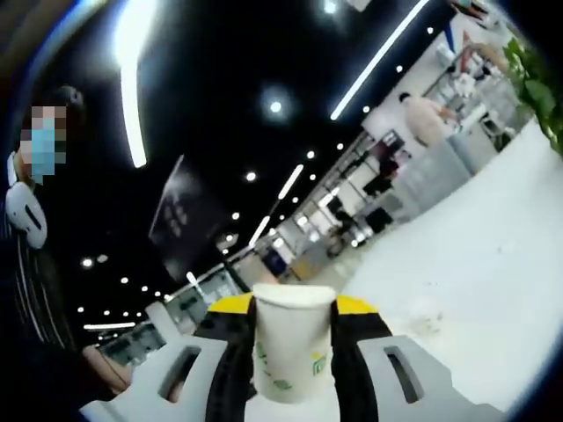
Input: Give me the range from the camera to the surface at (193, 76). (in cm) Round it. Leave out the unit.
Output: 141
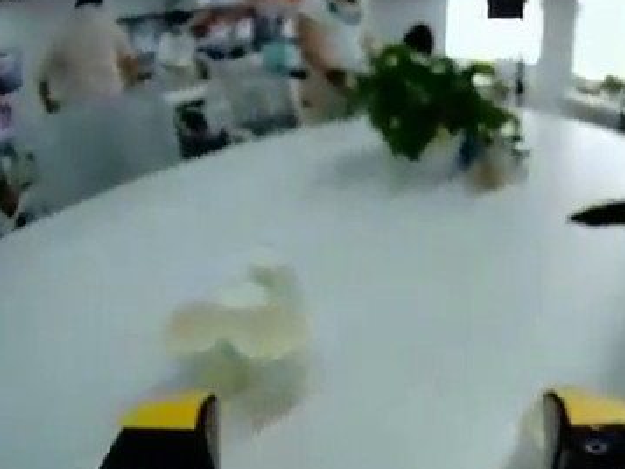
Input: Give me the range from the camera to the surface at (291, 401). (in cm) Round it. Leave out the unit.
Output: 35
